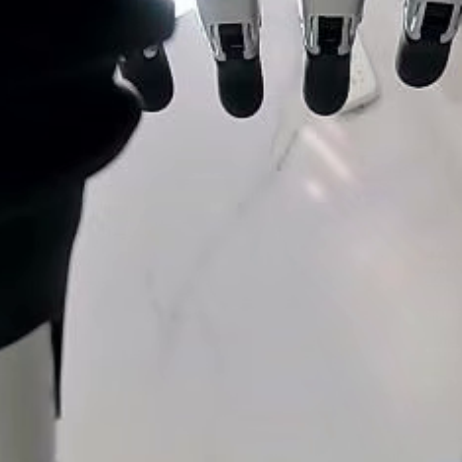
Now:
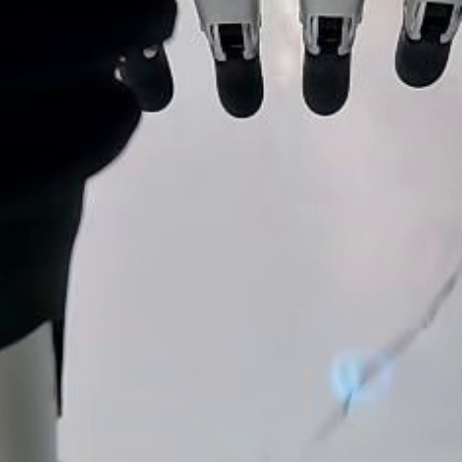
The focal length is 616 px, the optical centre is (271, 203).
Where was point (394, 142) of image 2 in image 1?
[449, 281]
